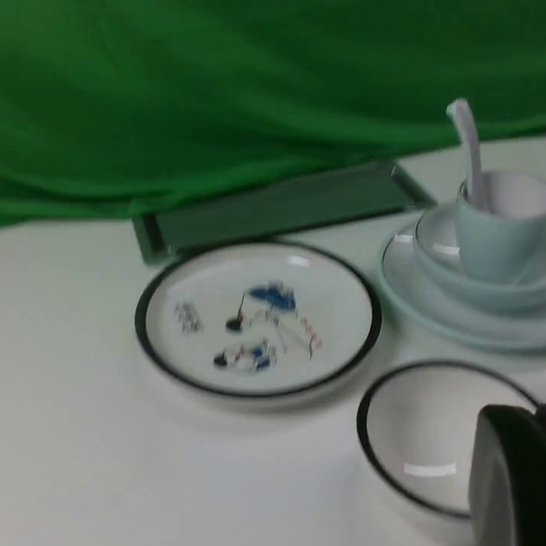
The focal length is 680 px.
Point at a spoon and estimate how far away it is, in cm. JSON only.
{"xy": [457, 111], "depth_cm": 50.7}
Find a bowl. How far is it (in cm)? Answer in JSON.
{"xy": [420, 406], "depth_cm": 44.8}
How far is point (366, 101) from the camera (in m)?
0.745
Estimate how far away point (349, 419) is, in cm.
47.4
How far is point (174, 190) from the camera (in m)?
0.716
